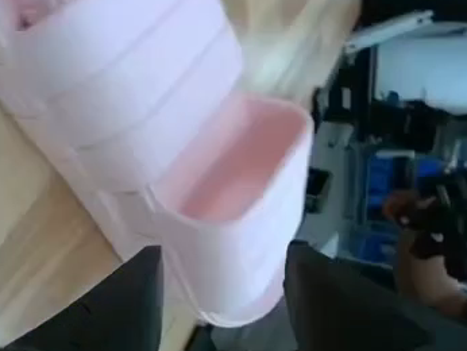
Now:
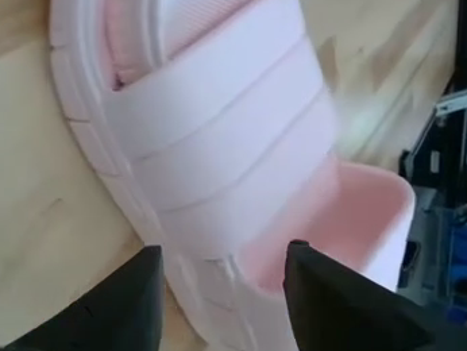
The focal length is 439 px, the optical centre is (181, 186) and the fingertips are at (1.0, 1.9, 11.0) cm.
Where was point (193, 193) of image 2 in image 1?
[106, 129]
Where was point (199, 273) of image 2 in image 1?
[120, 206]
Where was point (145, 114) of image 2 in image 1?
[52, 53]
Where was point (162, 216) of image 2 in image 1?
[81, 154]
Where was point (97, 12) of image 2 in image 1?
out of view
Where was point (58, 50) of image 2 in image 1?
out of view
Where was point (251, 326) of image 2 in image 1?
[175, 251]
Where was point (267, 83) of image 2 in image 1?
[170, 20]
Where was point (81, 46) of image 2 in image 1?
out of view
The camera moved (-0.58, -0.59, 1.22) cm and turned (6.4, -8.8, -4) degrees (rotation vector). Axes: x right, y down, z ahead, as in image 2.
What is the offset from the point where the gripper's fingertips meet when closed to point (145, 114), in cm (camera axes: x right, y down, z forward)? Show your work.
Match in image 1: (52, 53)
Lens distortion: small
With the camera's turn undone = (52, 53) rotated by (-6.4, 8.8, 4) degrees = (132, 102)
Parallax in x = 132 - 145 = -13 px
Pixels from centre = 132 - 181 = -49 px
Depth = (focal length · move right - pixels from centre · move ahead) / parallax = (439 · (-0.58) - (-49) · 1.22) / (-13) = (-254.62 - (-59.78)) / (-13) = -194.84 / (-13) = 15.0 cm
Right of the camera = (x - centre x) · depth / focal length = (145 - 181) · 15.0 / 439 = -1.2 cm
Down from the camera = (y - centre y) · depth / focal length = (114 - 186) · 15.0 / 439 = -2.5 cm
Offset = (right, down, depth) - fingertips = (-1.2, -2.5, 15.0) - (1.0, 1.9, 11.0) = (-2.2, -4.4, 4.0) cm
Between the fingers? no
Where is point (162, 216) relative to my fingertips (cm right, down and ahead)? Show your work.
Match in image 1: (81, 154)
Lens distortion: small
With the camera's turn undone = (81, 154) rotated by (-6.4, 8.8, 4) degrees = (151, 199)
Parallax in y = 199 - 216 = -17 px
Pixels from centre = 199 - 186 = 13 px
Depth = (focal length · move down - pixels from centre · move ahead) / parallax = (439 · (-0.59) - 13 · 1.22) / (-17) = (-259.01 - 15.86) / (-17) = -274.87 / (-17) = 16.2 cm
Right of the camera = (x - centre x) · depth / focal length = (162 - 181) · 16.2 / 439 = -0.7 cm
Down from the camera = (y - centre y) · depth / focal length = (216 - 186) · 16.2 / 439 = 1.1 cm
Offset = (right, down, depth) - fingertips = (-0.7, 1.1, 16.2) - (1.0, 1.9, 11.0) = (-1.7, -0.8, 5.2) cm
Between the fingers? no
